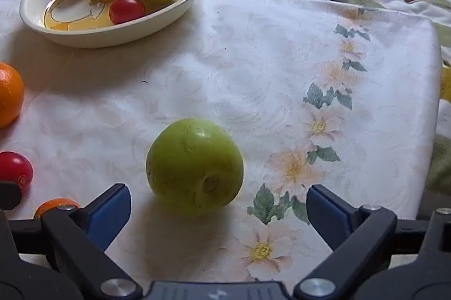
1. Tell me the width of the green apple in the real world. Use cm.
roughly 4.9 centimetres
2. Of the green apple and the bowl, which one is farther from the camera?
the bowl
